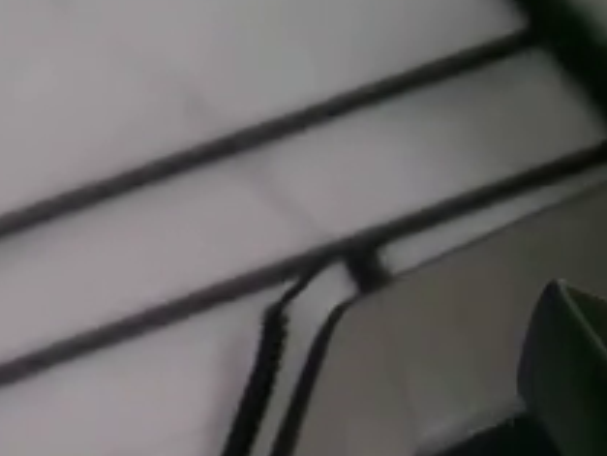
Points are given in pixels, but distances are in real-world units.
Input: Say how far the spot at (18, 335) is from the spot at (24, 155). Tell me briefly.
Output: 194 millimeters
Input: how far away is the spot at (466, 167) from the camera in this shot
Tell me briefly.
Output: 928 millimeters or so.
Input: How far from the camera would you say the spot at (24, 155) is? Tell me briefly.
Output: Roughly 903 millimeters from the viewpoint.
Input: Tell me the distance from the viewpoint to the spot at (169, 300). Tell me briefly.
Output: It's 833 millimeters away.
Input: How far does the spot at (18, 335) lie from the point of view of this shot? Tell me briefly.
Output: 804 millimeters from the camera.
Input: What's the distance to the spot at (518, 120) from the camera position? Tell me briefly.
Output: 958 millimeters from the camera.
